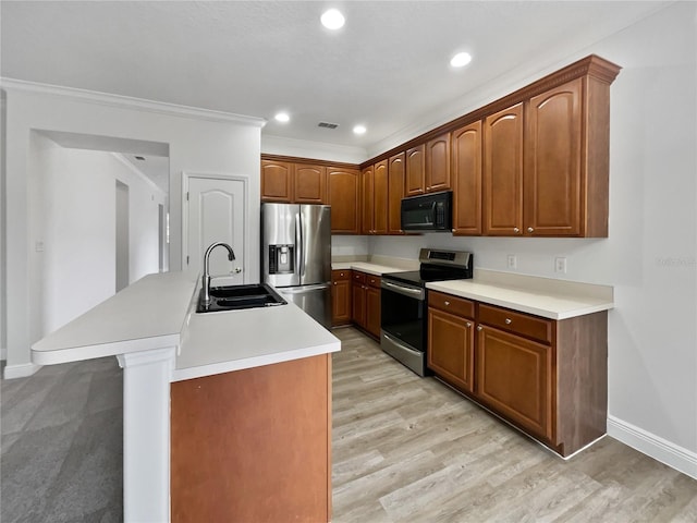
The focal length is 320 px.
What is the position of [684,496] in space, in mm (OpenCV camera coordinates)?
(1721, 1202, 1623)

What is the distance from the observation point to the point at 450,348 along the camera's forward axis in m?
2.64

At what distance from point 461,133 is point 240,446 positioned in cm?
288

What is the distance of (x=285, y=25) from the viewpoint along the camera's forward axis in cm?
209

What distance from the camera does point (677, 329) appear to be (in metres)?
1.84

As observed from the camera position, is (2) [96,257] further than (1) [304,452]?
Yes

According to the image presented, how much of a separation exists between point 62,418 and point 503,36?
4.16 m

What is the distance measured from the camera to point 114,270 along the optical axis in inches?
208

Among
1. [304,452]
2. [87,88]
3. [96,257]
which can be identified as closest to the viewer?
[304,452]

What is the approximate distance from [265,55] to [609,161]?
2564 mm

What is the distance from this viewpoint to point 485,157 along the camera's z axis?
2631 mm

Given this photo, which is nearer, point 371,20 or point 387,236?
point 371,20

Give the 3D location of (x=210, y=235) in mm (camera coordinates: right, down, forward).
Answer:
(-1597, -297, 3674)

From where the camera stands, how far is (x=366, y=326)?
4.19 meters

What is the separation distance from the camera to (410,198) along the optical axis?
3572 mm

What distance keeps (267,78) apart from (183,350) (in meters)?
2.56

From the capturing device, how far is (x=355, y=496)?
1622mm

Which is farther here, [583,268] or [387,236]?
[387,236]

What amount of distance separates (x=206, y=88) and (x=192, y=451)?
3087 millimetres

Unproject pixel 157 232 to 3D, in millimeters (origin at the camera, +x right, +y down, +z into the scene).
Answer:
(-5259, -794, 8719)

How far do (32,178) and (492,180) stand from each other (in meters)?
4.24

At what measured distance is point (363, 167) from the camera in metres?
4.71

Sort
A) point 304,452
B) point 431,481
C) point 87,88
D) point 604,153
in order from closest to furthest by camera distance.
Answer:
point 304,452, point 431,481, point 604,153, point 87,88
